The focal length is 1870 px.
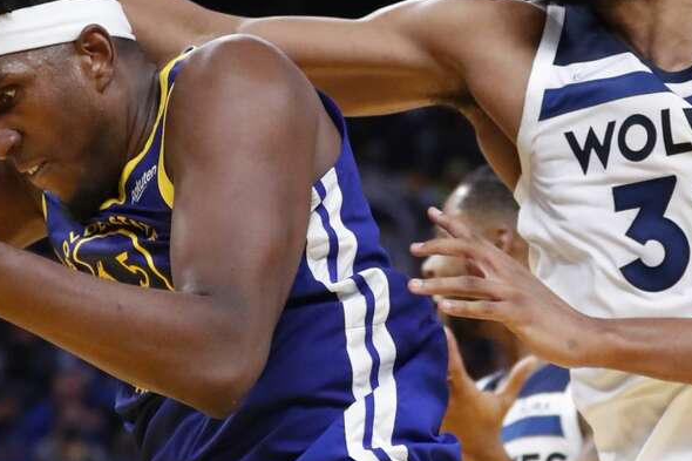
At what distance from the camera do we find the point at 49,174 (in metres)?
3.14

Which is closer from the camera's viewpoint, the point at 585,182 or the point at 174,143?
the point at 174,143

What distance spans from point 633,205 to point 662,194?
6cm

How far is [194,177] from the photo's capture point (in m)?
2.83

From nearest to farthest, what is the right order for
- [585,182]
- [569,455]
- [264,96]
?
1. [264,96]
2. [585,182]
3. [569,455]

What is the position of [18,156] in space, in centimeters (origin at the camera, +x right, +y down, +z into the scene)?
(-54, -12, 310)

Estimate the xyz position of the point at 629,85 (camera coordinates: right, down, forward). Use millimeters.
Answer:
(533, -274, 3512)

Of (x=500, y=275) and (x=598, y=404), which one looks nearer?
(x=500, y=275)

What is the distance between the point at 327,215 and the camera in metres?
3.04

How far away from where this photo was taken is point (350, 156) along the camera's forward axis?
3.18 metres

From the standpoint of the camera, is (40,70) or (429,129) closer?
(40,70)

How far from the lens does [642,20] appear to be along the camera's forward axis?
146 inches

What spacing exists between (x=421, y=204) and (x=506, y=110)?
11.7 m

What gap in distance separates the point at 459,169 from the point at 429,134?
4.89 meters

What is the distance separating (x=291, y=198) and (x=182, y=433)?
0.50m

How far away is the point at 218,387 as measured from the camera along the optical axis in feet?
8.69

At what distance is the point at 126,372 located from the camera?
2.62m

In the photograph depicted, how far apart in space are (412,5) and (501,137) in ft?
1.07

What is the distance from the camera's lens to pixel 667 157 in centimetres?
344

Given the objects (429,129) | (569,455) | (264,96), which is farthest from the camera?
(429,129)

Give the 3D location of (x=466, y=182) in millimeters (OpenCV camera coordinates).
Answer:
(365, -146, 5665)

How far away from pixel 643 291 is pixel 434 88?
0.67 metres

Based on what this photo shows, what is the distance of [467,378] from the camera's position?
3849mm
